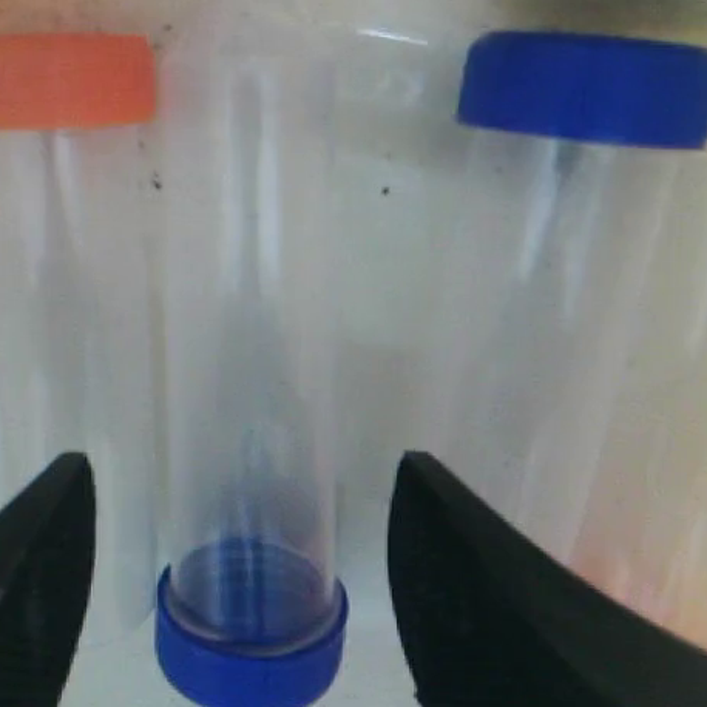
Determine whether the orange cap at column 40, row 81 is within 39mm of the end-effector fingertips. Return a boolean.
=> false
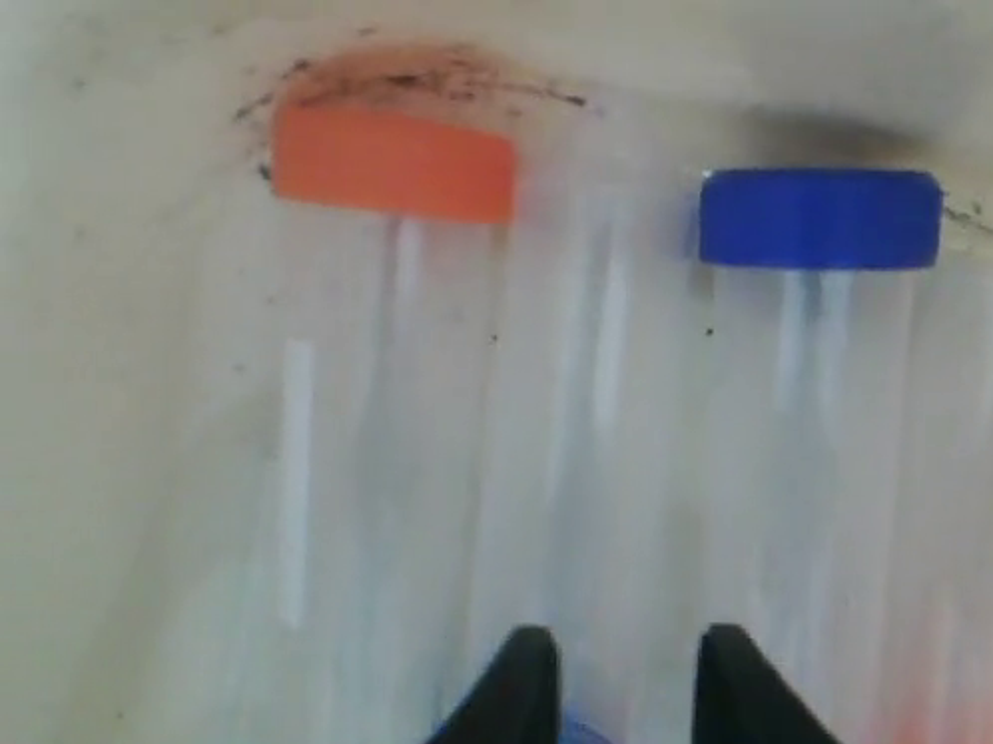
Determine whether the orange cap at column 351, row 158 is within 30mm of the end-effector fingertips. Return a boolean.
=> false
